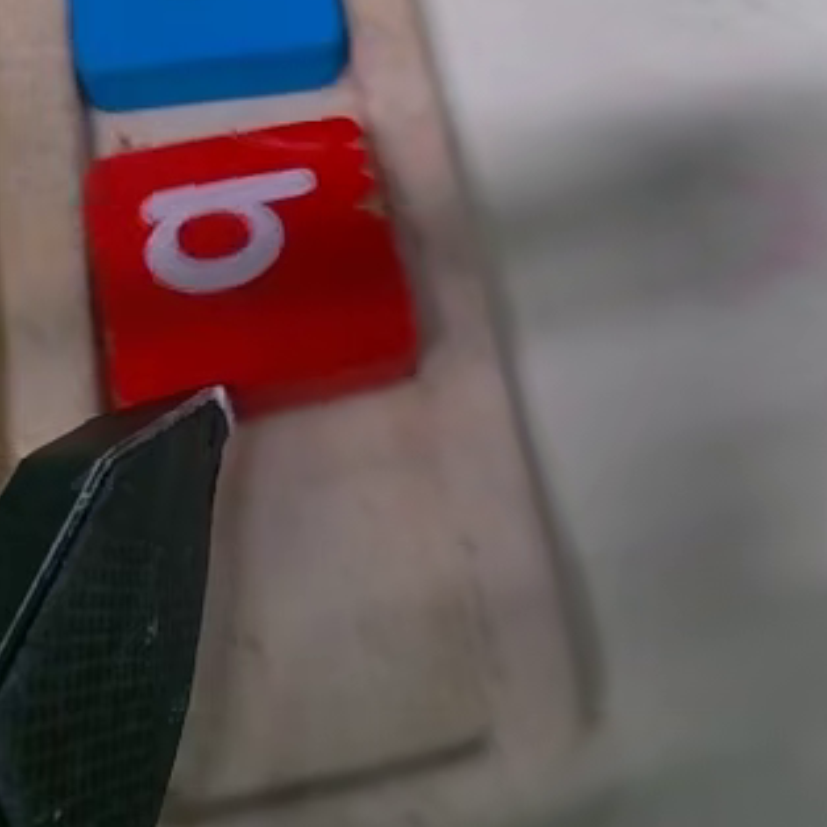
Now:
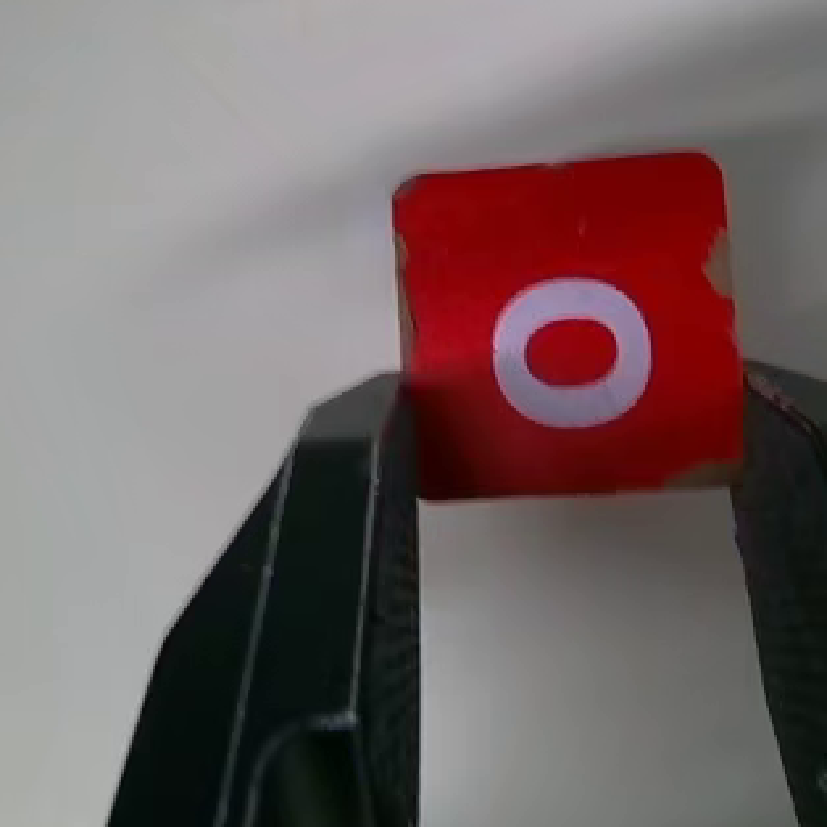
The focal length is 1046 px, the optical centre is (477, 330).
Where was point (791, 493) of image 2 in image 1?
on the gripper
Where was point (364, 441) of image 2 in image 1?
on the gripper
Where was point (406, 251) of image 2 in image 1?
moved
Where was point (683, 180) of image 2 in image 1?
moved
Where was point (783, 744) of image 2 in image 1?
on the gripper
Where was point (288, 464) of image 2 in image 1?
on the gripper
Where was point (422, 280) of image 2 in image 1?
moved
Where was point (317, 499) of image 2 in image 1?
on the gripper
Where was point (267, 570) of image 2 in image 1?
on the gripper
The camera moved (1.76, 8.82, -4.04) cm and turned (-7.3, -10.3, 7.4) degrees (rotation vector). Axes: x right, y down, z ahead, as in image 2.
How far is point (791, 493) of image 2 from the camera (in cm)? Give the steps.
In image 1: it moves with the camera, so can't triangulate
Depth ≈ 7.9 cm
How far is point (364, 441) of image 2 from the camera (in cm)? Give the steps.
In image 1: it moves with the camera, so can't triangulate
Depth ≈ 7.8 cm
